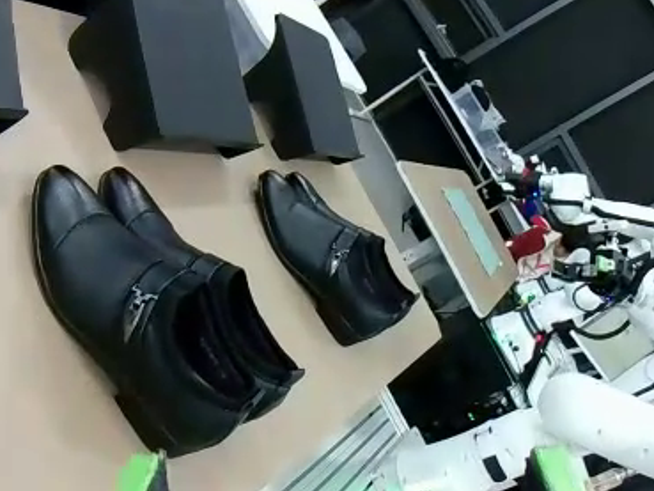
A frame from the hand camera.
Query: How far away from the viewer does the point at (x=397, y=454) sit? [feet]
Result: 3.6
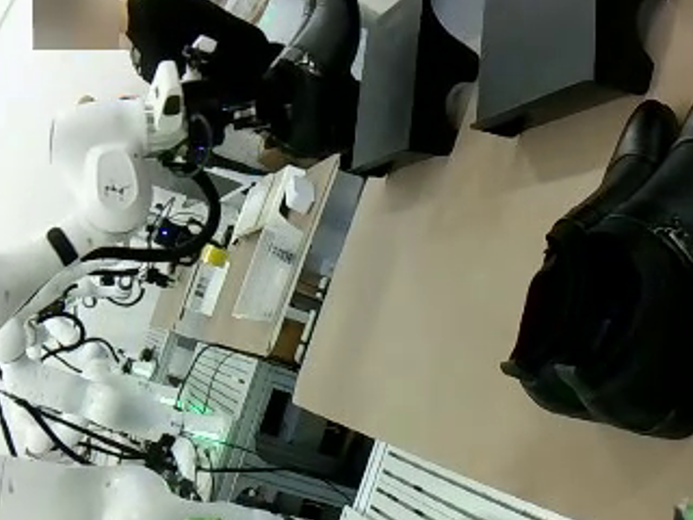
Query: How far away from the viewer does the point at (x=570, y=228) sit? [feet]
Result: 1.7
